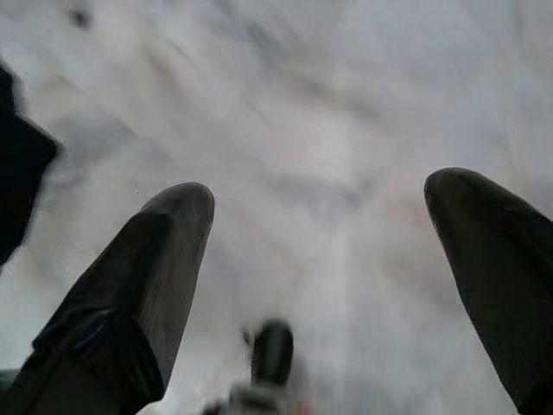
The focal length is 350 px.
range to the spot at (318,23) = 78.1 centimeters
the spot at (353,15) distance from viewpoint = 78.4 centimeters
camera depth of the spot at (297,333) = 64.1 centimeters
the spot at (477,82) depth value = 77.0 centimeters
